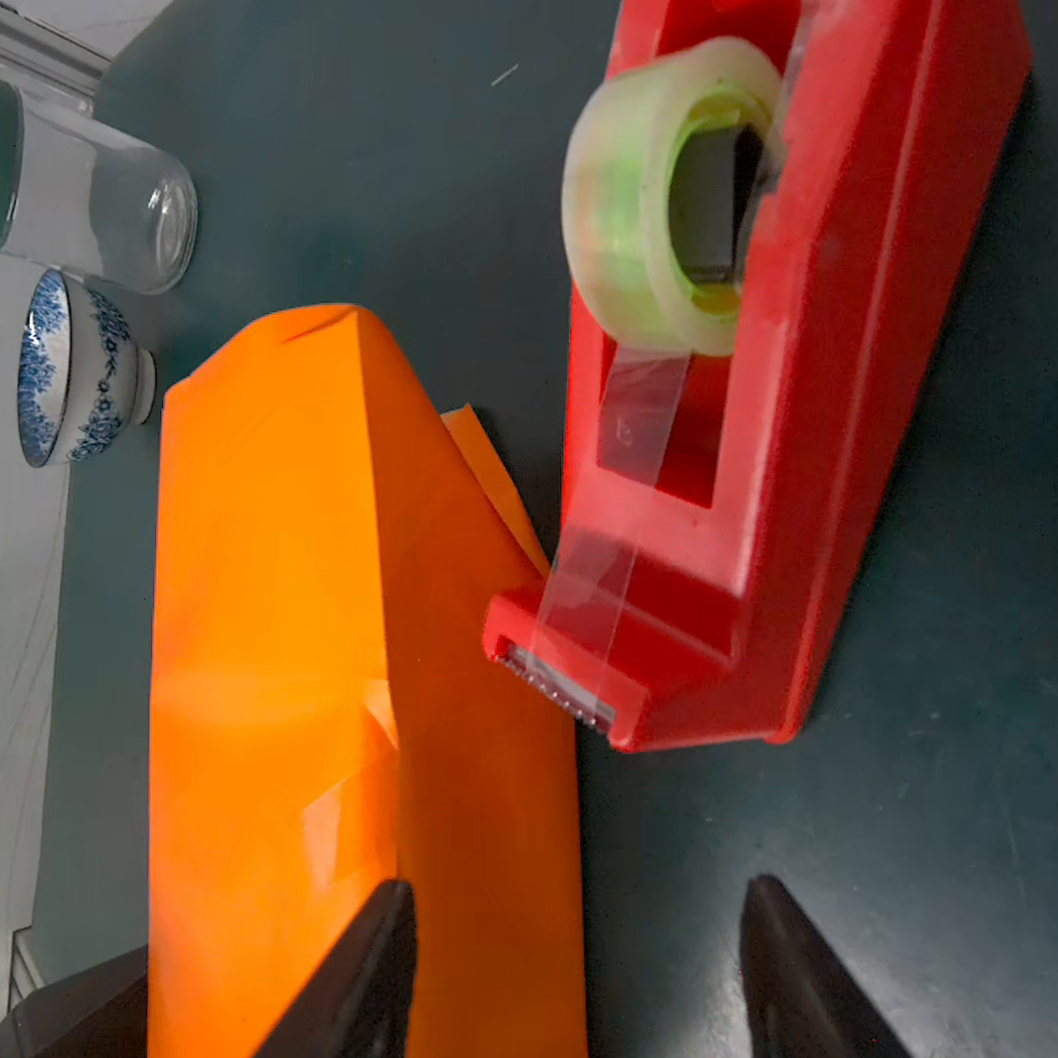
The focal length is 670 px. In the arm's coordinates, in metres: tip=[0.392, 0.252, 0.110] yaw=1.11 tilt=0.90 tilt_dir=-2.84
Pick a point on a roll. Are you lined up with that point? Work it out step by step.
Roll: at (712, 85)
Going straight down, the gripper lands at: (808, 792)
Gap right in the image ≈ 0.020 m (measured in the arm's xy plane; from this camera angle, the point appears left of the landing spot)
Gap up in the image ≈ 0.119 m
Image right, in the arm's axes = (cos(yaw), sin(yaw)) = (cos(1.11), sin(1.11)) = (0.445, 0.896)
Image up, in the arm's axes = (-sin(yaw), cos(yaw)) = (-0.896, 0.445)
Move = gap right · image right + gap up · image up = 0.020 · (0.445, 0.896) + 0.119 · (-0.896, 0.445) = (-0.098, 0.071) m
New position = tip + move = (0.392, 0.252) + (-0.098, 0.071) = (0.294, 0.323) m
Distance to move = √((-0.098)² + 0.071²) = 0.121 m
Lined up (within 0.02 m)? 0.121 ≥ 0.02, so no
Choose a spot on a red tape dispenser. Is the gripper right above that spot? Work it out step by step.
Red tape dispenser: at (772, 205)
Going straight down, the gripper lands at: (808, 792)
Gap right in the image ≈ 0.026 m (measured in the arm's xy plane; from this camera angle, the point appears left of the landing spot)
Gap up in the image ≈ 0.101 m
Image right, in the arm's axes = (cos(yaw), sin(yaw)) = (cos(1.11), sin(1.11)) = (0.445, 0.896)
Image up, in the arm's axes = (-sin(yaw), cos(yaw)) = (-0.896, 0.445)
Move = gap right · image right + gap up · image up = 0.026 · (0.445, 0.896) + 0.101 · (-0.896, 0.445) = (-0.079, 0.068) m
New position = tip + move = (0.392, 0.252) + (-0.079, 0.068) = (0.313, 0.320) m
Distance to move = √((-0.079)² + 0.068²) = 0.104 m
Lined up (within 0.02 m)? 0.104 ≥ 0.02, so no
